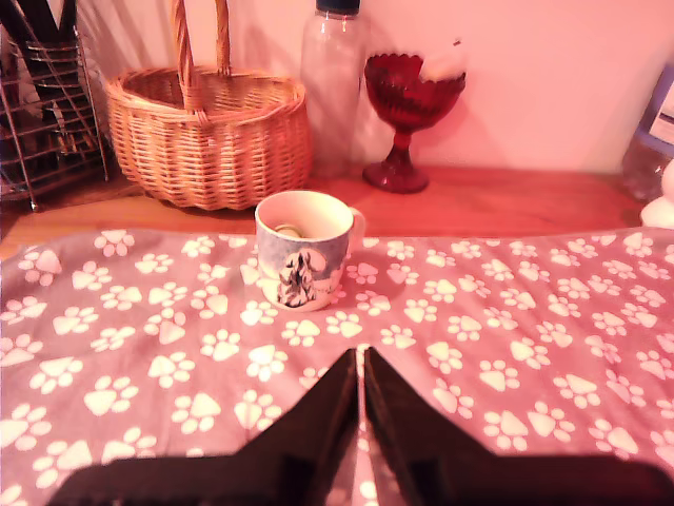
<question>What's farther from the viewpoint: the paw-print cloth at (506, 317) or the cup at (301, 247)?</question>
<answer>Seen from the camera, of the paw-print cloth at (506, 317) and the cup at (301, 247) the further one is the paw-print cloth.</answer>
<question>Can I get the width of the cup at (301, 247) in cm?</question>
<answer>The cup at (301, 247) is roughly 8.4 cm across.</answer>
<question>How far off is the basket at (205, 137) from the cup at (301, 247) in cm?</question>
<answer>In the real scene, the cup at (301, 247) and the basket at (205, 137) are separated by 17.7 cm, point to point.</answer>
